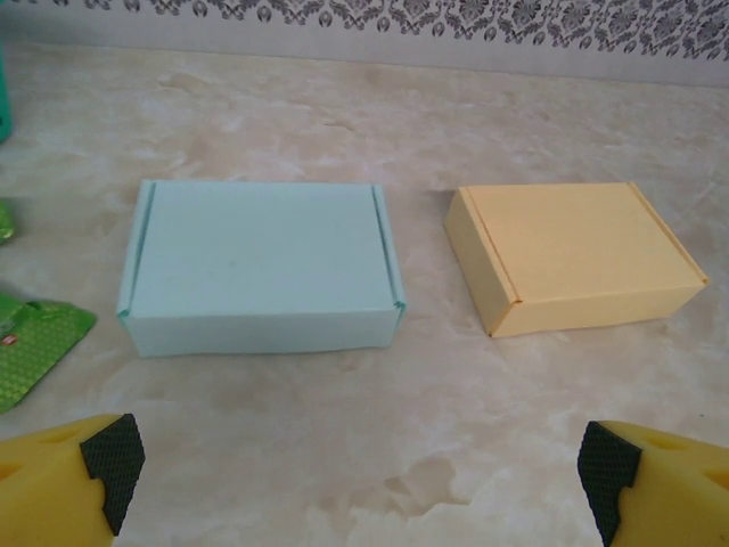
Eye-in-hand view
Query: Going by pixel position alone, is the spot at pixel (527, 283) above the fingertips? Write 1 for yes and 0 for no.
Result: 1.
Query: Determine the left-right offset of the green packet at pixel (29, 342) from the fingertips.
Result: 0.181m to the left.
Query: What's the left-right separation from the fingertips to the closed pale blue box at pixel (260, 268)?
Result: 0.057m to the left.
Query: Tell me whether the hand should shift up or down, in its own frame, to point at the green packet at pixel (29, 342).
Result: Down.
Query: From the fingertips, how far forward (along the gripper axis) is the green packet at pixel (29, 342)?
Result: Approx. 0.132m.
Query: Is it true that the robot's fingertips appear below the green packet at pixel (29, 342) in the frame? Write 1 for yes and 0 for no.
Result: 1.
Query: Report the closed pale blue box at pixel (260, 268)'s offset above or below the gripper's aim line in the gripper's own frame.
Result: 0.035m down.
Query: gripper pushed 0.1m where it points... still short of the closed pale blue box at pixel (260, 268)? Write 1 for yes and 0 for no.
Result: 1
